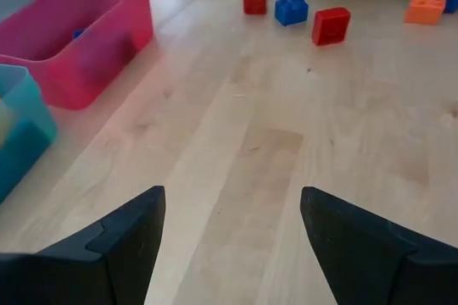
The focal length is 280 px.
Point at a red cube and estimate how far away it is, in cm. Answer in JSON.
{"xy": [332, 18], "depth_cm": 29.1}
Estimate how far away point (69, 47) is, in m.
0.26
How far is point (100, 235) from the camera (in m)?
0.07
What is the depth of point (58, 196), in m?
0.23
